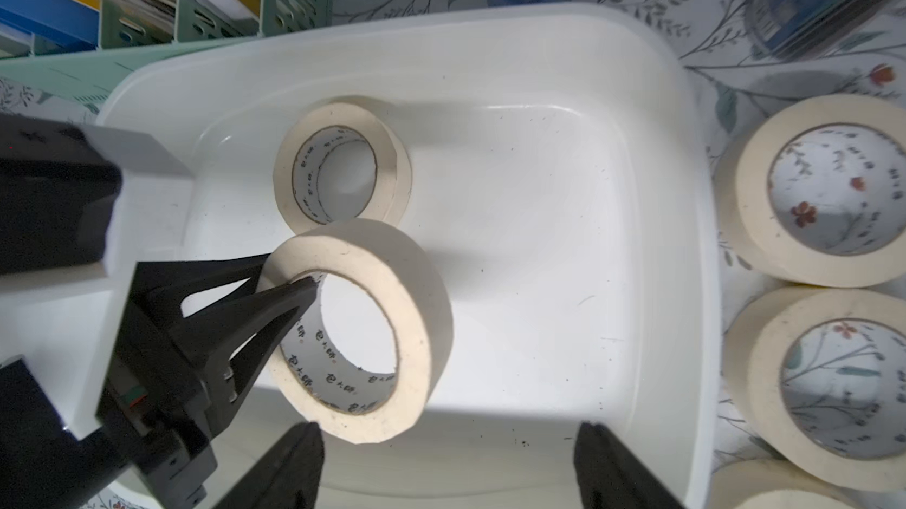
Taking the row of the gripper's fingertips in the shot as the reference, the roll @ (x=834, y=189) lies above it.
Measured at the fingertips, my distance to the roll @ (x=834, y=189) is 0.34 m.
